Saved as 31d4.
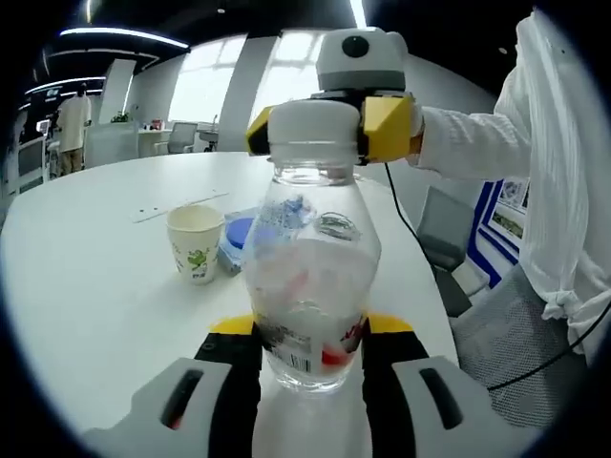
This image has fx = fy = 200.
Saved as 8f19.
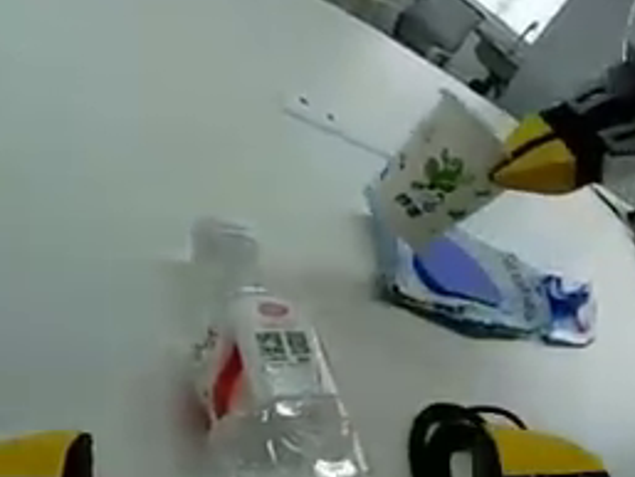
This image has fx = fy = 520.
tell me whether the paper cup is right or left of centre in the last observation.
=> right
